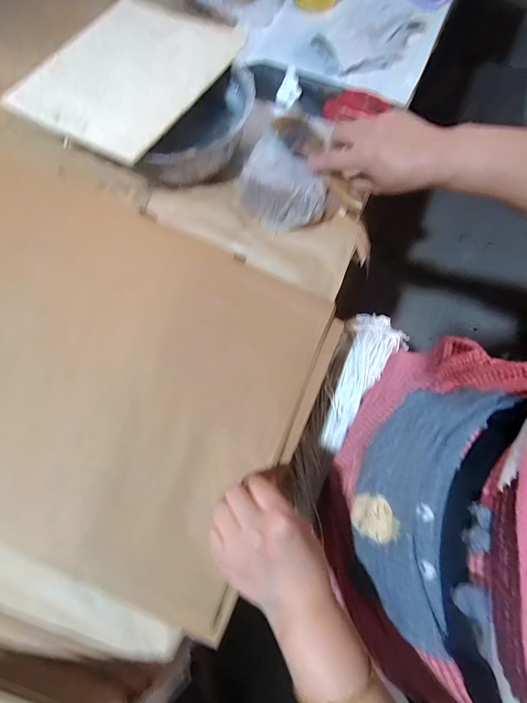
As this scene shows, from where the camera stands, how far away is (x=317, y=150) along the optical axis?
408mm

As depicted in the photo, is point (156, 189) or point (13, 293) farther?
point (156, 189)

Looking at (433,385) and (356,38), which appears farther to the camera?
(356,38)

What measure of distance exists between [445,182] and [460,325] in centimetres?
93.9

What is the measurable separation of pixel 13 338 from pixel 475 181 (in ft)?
1.779

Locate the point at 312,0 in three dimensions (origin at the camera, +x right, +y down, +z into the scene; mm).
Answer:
(97, -705, 661)

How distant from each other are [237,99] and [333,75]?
0.229 m

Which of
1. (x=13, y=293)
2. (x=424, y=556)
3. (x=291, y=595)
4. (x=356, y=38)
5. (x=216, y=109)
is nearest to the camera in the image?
(x=291, y=595)

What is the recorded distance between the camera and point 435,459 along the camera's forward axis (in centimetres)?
29.2

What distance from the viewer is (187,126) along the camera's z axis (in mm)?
442

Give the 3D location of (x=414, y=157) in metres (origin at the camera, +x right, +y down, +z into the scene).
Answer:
(0.157, -0.201, 0.344)

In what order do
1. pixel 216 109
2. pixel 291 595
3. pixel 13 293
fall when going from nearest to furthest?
pixel 291 595 < pixel 13 293 < pixel 216 109

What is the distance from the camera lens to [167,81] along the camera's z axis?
455 mm

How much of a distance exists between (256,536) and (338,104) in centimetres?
62.7

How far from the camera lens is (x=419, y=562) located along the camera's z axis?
0.273 m

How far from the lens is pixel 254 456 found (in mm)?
341

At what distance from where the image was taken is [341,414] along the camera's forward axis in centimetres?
46.1

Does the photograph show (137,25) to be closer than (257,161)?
No

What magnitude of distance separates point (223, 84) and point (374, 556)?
636 mm

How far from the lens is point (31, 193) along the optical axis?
0.401m

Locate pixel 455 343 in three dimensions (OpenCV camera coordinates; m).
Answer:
(0.283, -0.011, 0.485)

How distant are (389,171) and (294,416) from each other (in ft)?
0.961

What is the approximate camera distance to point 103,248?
42.3 cm
